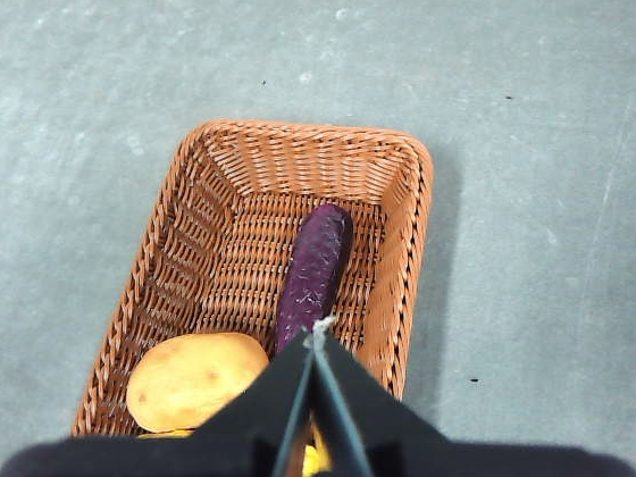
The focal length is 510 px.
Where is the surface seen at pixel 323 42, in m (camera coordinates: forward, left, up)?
(0.508, -0.005, 0.194)

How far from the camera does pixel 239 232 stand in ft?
1.38

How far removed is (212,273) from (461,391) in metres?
0.21

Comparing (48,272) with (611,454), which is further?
(48,272)

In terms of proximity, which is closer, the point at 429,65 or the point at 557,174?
the point at 557,174

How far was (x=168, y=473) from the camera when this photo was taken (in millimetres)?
53

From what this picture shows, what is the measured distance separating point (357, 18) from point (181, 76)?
18.6 centimetres

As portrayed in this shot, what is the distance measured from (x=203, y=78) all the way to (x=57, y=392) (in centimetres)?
31.3

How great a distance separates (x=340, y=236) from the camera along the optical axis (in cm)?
36.1

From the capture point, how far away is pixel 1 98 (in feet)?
1.77

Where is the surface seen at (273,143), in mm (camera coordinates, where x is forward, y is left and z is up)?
(396, 35, 73)

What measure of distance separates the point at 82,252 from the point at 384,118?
0.946 feet

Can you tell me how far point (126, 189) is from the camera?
46.6cm

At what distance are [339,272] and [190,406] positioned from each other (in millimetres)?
131

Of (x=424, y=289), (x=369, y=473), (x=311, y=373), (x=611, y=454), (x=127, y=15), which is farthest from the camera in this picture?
(x=127, y=15)

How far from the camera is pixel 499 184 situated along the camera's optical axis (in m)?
0.41

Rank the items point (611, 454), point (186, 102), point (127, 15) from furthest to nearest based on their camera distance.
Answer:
1. point (127, 15)
2. point (186, 102)
3. point (611, 454)

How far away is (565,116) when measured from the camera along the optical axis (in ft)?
1.40

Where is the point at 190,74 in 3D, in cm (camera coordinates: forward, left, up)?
(51.6, 12.8, 16.5)

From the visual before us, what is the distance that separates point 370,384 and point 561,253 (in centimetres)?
32.7

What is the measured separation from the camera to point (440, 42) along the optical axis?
1.586ft

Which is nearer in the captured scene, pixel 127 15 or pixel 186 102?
pixel 186 102

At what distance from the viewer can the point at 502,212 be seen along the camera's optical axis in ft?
1.31
